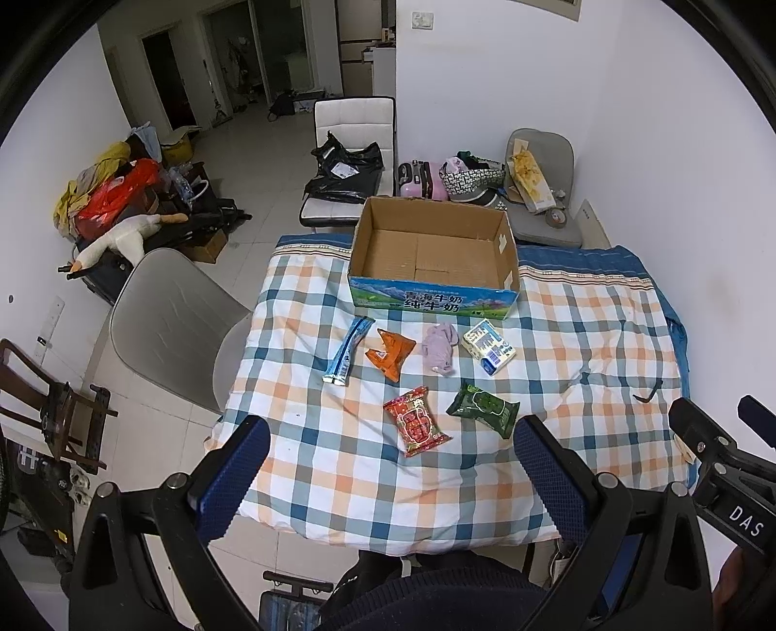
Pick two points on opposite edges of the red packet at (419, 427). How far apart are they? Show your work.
Physical size ≈ 10.9 cm
Edges: (403, 394), (429, 449)
Apparent size = √((429 - 403)² + (449 - 394)²) = 61 px
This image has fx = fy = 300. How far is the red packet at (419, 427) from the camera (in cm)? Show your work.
Distance = focal length × physical size / apparent size = 300 × 10.9 / 61 = 53.6 cm
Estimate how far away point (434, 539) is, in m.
0.42
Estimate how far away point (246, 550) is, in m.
0.91
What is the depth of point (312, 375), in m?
0.57
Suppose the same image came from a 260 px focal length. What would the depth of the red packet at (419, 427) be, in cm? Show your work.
Distance = focal length × physical size / apparent size = 260 × 10.9 / 61 = 46.5 cm
